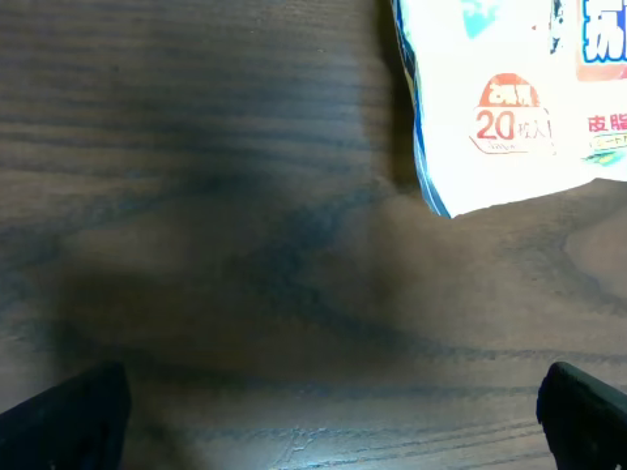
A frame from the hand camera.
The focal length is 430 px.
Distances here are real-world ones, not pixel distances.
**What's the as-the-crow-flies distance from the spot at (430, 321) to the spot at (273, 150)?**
83 mm.

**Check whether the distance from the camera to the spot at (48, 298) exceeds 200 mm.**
No.

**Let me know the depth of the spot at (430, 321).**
151 mm.

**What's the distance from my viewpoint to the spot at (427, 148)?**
138 mm.

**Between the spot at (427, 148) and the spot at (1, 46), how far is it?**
144 mm.

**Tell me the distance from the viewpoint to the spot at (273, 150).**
152 mm.

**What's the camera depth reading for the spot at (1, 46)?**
143 mm.

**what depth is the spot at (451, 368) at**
149 mm.

